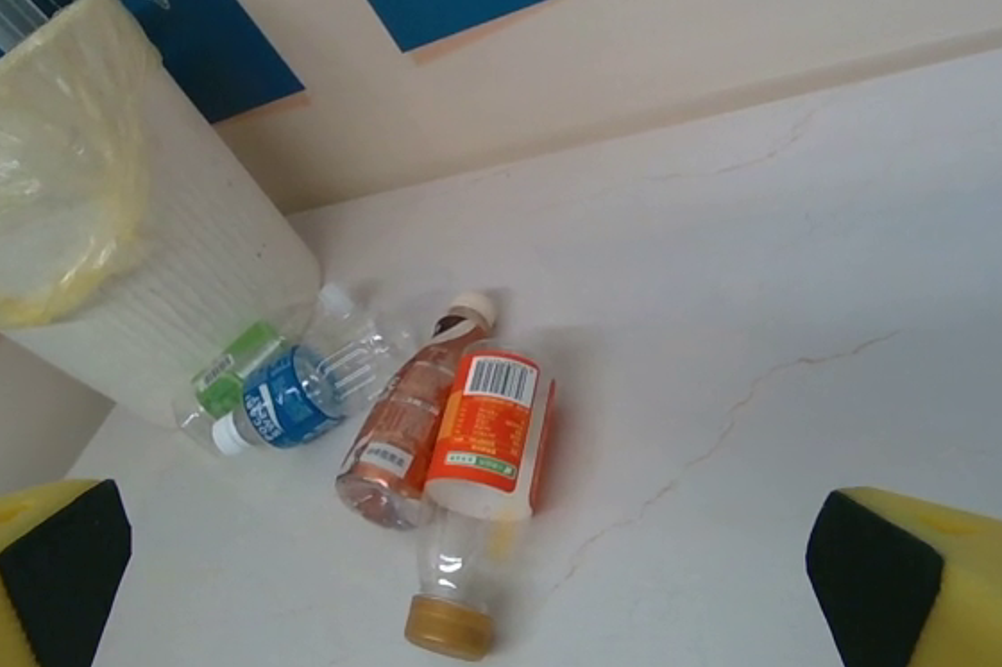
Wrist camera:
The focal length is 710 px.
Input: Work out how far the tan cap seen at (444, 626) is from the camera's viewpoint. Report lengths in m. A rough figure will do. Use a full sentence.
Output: Relative to the camera, the tan cap seen at (444, 626) sits at a depth of 0.32 m.
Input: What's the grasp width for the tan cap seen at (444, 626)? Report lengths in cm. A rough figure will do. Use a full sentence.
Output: From the image, the width of the tan cap seen at (444, 626) is estimated at 2 cm.
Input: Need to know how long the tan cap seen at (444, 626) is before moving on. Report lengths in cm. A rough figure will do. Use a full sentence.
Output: The object referred to as the tan cap seen at (444, 626) is roughly 4 cm long.
